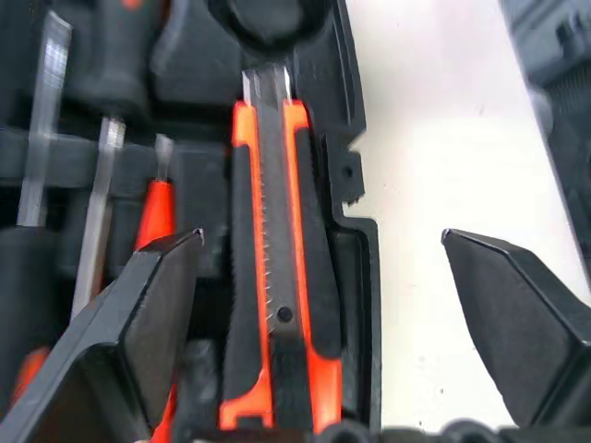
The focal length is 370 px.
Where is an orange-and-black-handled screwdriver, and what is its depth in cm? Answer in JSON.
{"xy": [282, 364], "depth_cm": 11.6}
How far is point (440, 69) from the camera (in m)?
0.203
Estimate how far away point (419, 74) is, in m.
0.200
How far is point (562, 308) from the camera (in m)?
0.063
